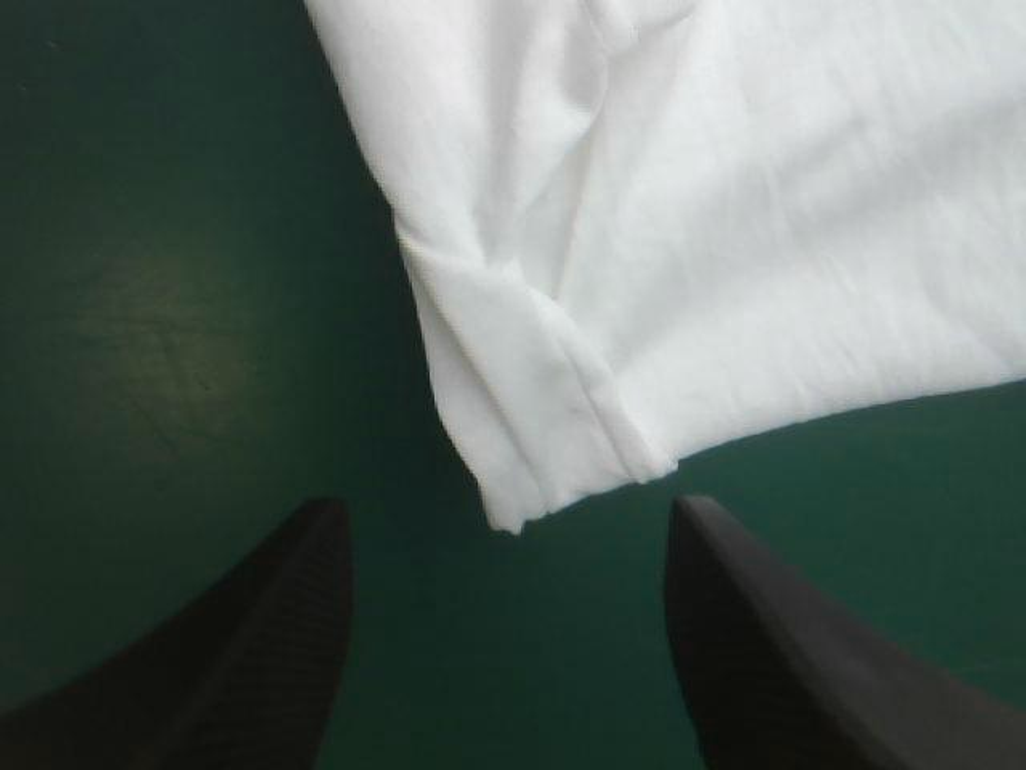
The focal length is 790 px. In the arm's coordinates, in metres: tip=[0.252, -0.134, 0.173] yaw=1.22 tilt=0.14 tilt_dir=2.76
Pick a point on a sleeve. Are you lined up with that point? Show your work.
Sleeve: pixel (472, 97)
Going straight down, the gripper lands at: (510, 415)
Gap right in the picture ≈ -0.007 m
Gap up in the picture ≈ 0.073 m
Picture right, in the arm's axes = (cos(yaw), sin(yaw)) = (cos(1.22), sin(1.22)) = (0.344, 0.939)
Picture up, in the arm's axes = (-sin(yaw), cos(yaw)) = (-0.939, 0.344)
Move = gap right × picture right + gap up × picture up = -0.007 × (0.344, 0.939) + 0.073 × (-0.939, 0.344) = (-0.071, 0.019) m
Target = tip + move = (0.252, -0.134) + (-0.071, 0.019) = (0.181, -0.115) m
Length of the move = √((-0.071)² + 0.019²) = 0.073 m
Lined up (within 0.02 m)? 0.073 ≥ 0.02, so no
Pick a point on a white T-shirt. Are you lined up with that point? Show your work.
White T-shirt: pixel (696, 225)
Going straight down, the gripper lands at: (510, 415)
Gap right in the picture ≈ 0.048 m
Gap up in the picture ≈ 0.042 m
Picture right, in the arm's axes = (cos(yaw), sin(yaw)) = (cos(1.22), sin(1.22)) = (0.344, 0.939)
Picture up, in the arm's axes = (-sin(yaw), cos(yaw)) = (-0.939, 0.344)
Move = gap right × picture right + gap up × picture up = 0.048 × (0.344, 0.939) + 0.042 × (-0.939, 0.344) = (-0.023, 0.060) m
Target = tip + move = (0.252, -0.134) + (-0.023, 0.060) = (0.229, -0.074) m
Length of the move = √((-0.023)² + 0.060²) = 0.064 m
Lined up (within 0.02 m)? 0.064 ≥ 0.02, so no
